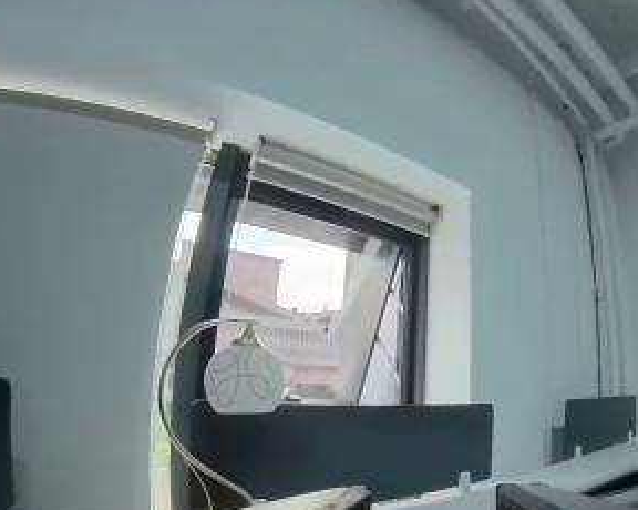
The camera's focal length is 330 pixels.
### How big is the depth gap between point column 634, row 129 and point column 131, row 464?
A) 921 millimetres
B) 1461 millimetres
A)

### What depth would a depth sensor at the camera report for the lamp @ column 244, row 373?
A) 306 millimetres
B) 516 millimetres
B)

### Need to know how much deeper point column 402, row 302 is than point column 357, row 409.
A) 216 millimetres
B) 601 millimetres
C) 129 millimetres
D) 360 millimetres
B)

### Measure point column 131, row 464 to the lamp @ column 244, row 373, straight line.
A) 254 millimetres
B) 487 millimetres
B)

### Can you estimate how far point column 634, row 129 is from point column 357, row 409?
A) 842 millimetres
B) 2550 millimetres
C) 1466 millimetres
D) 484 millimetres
B)

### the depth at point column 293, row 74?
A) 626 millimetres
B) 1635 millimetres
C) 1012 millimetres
C)

